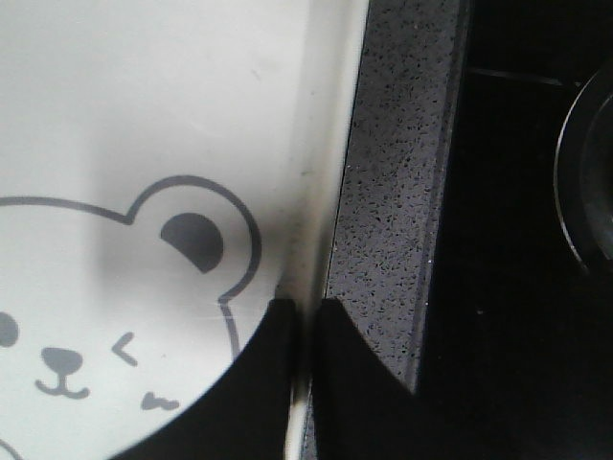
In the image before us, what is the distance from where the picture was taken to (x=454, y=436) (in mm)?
64

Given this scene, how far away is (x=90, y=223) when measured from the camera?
0.460 ft

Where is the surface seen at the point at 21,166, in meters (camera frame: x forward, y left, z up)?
(0.137, 0.081, 0.014)

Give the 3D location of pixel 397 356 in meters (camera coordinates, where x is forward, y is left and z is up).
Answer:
(0.281, -0.053, -0.082)

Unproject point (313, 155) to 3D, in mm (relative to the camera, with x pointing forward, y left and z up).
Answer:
(141, -2, 18)

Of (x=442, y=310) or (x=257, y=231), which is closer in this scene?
(x=257, y=231)

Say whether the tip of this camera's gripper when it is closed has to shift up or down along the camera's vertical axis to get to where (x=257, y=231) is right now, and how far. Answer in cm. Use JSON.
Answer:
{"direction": "up", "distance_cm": 2.5}

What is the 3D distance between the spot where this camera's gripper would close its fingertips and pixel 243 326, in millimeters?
32

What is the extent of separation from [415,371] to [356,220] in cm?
9.3

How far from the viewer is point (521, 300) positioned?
0.28m

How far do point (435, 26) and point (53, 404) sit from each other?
0.27m

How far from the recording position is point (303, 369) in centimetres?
11.1

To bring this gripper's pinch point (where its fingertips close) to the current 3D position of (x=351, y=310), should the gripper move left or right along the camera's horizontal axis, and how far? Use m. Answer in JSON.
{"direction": "right", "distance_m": 0.026}

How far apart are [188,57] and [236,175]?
0.04 m

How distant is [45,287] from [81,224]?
0.070ft

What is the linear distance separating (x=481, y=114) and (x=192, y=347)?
0.22m

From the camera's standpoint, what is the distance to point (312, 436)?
0.27 meters

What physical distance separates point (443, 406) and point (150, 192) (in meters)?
0.22

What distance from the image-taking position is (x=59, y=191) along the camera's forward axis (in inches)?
5.45

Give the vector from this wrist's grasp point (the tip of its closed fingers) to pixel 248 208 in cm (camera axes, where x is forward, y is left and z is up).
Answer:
(2.1, 1.7, 3.2)

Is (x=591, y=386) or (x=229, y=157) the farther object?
(x=591, y=386)

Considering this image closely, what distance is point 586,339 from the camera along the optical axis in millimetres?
275

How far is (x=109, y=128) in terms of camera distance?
136mm

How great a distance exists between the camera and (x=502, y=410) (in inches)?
10.77

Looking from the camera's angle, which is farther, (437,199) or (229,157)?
(437,199)
